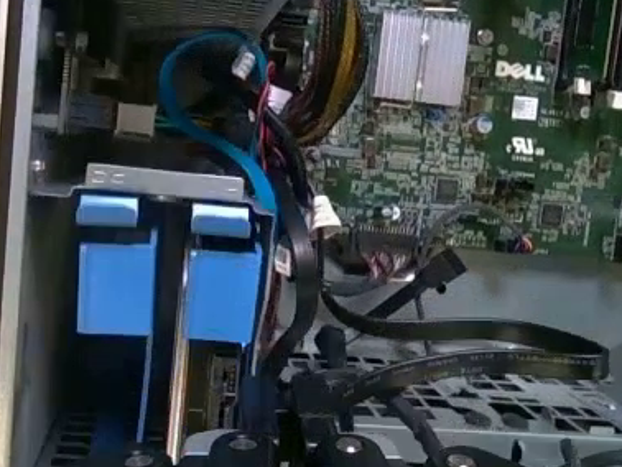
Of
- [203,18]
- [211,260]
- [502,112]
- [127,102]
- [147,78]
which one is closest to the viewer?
[211,260]

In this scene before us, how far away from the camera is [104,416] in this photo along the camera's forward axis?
0.284m

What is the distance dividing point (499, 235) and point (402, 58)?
0.105 m

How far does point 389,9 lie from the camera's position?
0.319 meters

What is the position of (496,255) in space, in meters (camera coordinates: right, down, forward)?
(0.098, 0.011, 0.365)

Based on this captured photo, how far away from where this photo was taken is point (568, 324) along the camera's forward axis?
1.251 feet

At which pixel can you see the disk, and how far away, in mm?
[226, 296], 187 mm

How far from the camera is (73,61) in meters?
0.185

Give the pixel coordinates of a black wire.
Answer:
(298,278)

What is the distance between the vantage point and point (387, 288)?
338 millimetres

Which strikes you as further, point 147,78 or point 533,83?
point 533,83

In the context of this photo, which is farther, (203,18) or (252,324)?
(203,18)

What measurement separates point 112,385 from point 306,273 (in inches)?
5.56

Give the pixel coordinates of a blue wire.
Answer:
(254, 171)

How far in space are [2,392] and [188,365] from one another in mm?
53

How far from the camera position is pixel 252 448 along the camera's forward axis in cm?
11.7

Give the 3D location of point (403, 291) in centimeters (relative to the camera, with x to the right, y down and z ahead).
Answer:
(4.4, 2.8, 32.7)

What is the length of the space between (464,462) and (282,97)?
192 mm

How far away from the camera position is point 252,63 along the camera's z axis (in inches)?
9.32

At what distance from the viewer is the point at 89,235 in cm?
17.5
